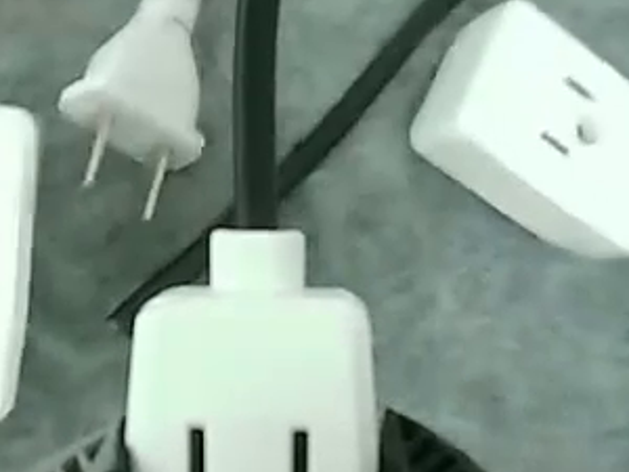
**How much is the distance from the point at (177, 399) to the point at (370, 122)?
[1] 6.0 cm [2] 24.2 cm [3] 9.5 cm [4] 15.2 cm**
3

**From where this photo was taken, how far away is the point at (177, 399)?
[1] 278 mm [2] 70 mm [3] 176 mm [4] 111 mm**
4

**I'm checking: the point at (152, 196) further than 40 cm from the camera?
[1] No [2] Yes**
1

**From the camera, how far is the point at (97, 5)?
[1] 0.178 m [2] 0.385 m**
1

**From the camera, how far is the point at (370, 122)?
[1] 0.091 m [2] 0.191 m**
2

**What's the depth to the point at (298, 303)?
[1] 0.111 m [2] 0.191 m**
1

